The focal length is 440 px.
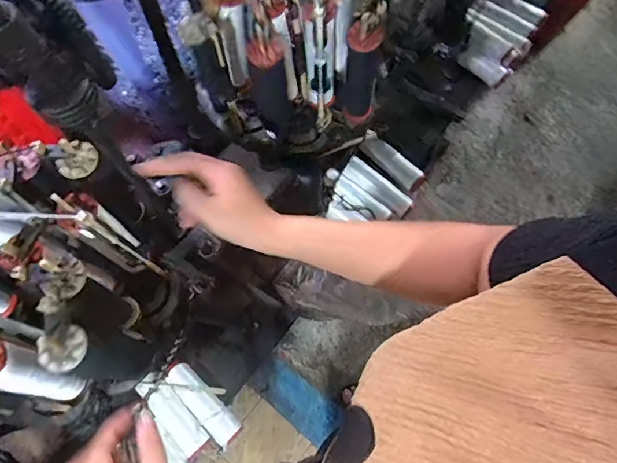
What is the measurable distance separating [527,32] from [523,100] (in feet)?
2.38

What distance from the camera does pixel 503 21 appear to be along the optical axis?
89.6 cm

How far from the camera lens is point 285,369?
4.356 ft

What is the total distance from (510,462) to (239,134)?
0.56 m

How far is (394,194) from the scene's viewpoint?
31.99 inches

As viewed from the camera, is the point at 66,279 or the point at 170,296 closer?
the point at 66,279

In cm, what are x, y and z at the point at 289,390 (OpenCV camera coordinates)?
(-5.6, 46.8, 130.9)

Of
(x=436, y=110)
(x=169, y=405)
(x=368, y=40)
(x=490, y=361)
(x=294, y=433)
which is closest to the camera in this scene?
(x=490, y=361)

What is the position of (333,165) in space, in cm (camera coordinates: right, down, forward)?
(4.7, -12.2, 82.7)

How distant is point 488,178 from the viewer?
1.49m

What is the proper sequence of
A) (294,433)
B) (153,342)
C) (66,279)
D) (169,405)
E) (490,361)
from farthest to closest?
(294,433)
(169,405)
(153,342)
(66,279)
(490,361)

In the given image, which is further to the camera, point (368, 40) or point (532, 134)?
point (532, 134)

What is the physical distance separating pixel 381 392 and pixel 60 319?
285mm

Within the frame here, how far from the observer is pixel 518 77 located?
5.195 feet

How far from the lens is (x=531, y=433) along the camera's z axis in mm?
218

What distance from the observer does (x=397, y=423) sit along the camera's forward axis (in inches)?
11.14

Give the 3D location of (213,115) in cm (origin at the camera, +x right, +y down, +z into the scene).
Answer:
(-14.0, -17.1, 65.5)

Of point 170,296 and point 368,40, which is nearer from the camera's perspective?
point 368,40

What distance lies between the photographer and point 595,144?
1.50 m

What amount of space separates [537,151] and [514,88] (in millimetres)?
248

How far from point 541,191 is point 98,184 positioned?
1353 millimetres

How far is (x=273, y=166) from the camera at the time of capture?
702 millimetres

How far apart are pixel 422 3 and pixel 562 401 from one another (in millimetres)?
813
